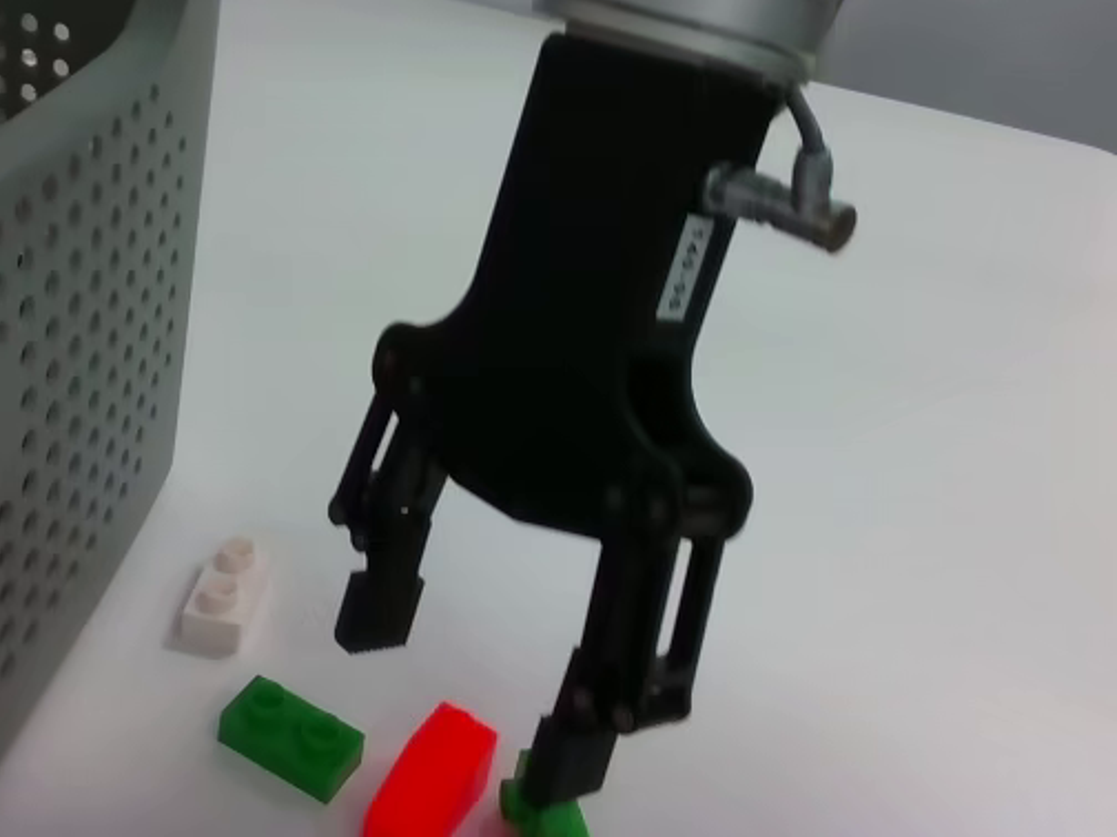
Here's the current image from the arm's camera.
| depth order the grey basket vs the red block near (439, 776) - farther | The red block |
| length estimate for the green block near (271, 727) | 0.03 m |
| spatial distance the grey basket near (5, 300) to the white block near (213, 625) | 0.13 m |
